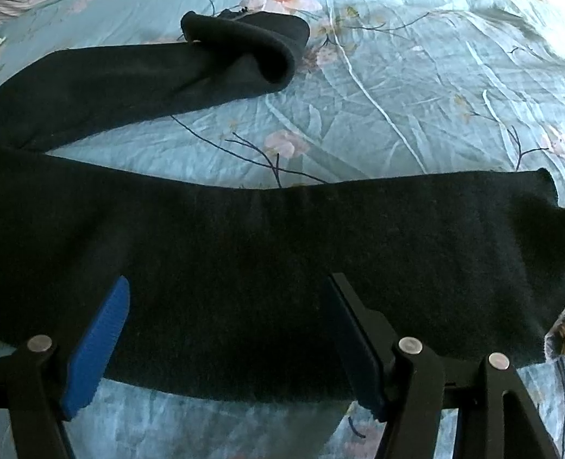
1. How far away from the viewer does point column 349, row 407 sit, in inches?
Around 4.7 inches.
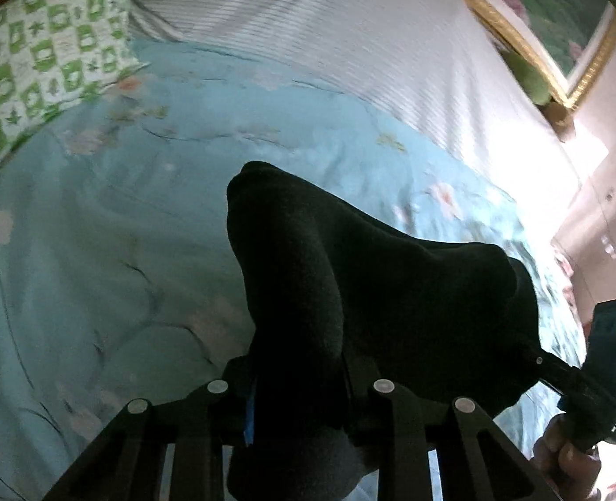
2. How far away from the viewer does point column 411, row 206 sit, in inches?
Around 16.2 inches.
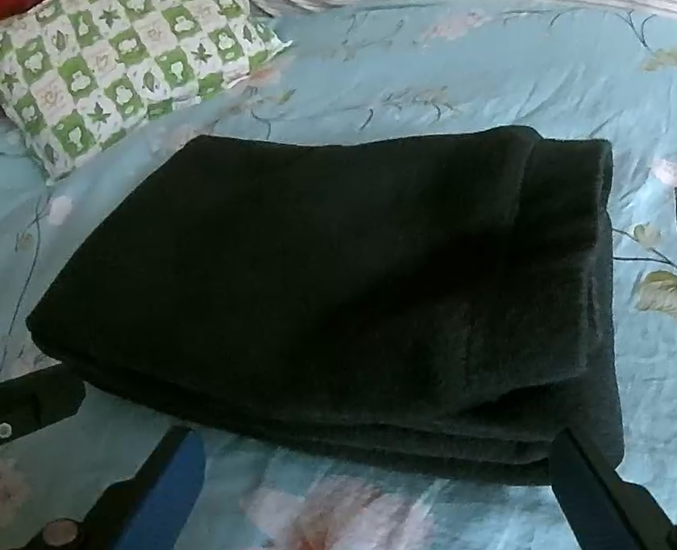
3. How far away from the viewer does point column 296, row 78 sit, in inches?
Around 19.5 inches.
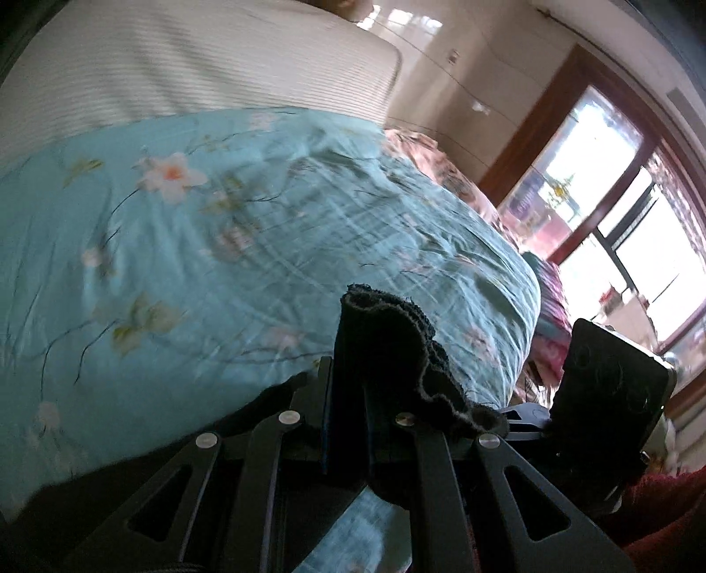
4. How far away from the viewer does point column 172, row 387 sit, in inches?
Around 7.5 inches.
